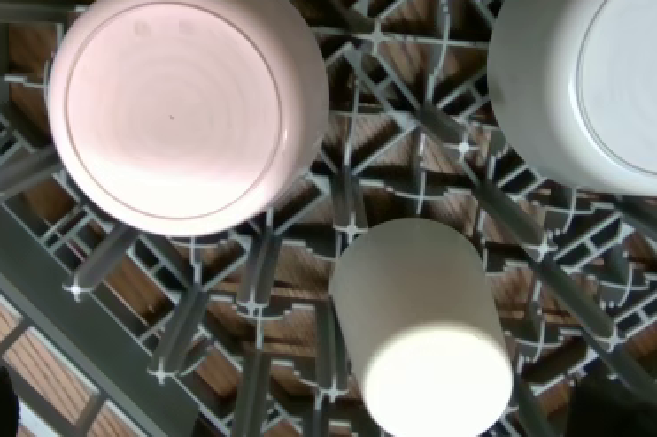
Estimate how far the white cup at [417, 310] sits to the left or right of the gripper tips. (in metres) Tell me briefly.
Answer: Close to 0.047 m to the right.
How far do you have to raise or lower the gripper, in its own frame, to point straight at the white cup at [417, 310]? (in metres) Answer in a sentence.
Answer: Go 0.062 m down.
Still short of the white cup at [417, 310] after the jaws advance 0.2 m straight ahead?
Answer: No.
